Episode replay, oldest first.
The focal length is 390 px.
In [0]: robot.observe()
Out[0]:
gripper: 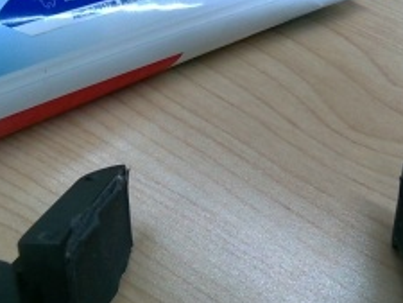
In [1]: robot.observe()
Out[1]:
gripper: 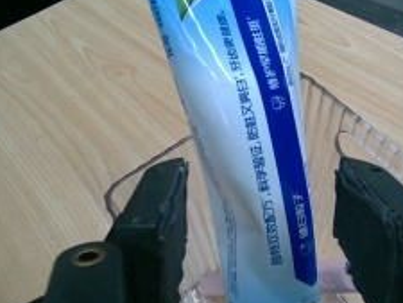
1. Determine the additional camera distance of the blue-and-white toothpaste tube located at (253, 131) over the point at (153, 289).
4.1 centimeters
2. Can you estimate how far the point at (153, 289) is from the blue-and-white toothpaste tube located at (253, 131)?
5.7 centimeters
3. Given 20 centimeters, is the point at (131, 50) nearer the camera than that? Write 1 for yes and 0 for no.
0
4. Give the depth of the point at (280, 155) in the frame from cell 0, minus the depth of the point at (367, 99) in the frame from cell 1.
-17.9 centimeters
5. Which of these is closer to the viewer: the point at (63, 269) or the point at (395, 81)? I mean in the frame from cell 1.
the point at (63, 269)
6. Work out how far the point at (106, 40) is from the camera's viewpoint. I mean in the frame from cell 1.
39.8 centimeters
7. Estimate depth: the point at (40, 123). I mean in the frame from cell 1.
33.3 centimeters
